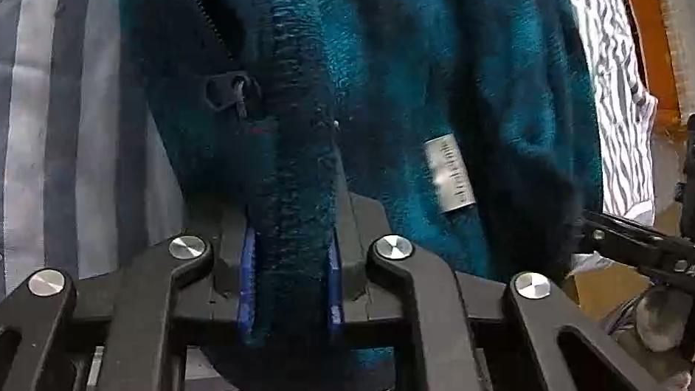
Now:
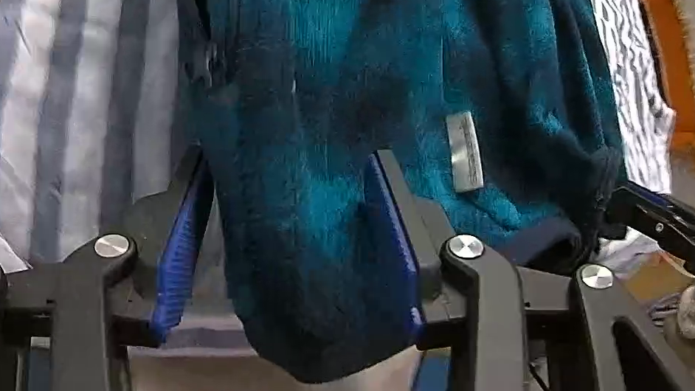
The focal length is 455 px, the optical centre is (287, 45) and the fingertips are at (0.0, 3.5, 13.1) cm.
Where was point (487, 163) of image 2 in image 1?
[472, 183]
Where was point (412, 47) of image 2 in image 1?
[397, 65]
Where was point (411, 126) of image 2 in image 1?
[393, 150]
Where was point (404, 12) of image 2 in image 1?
[389, 26]
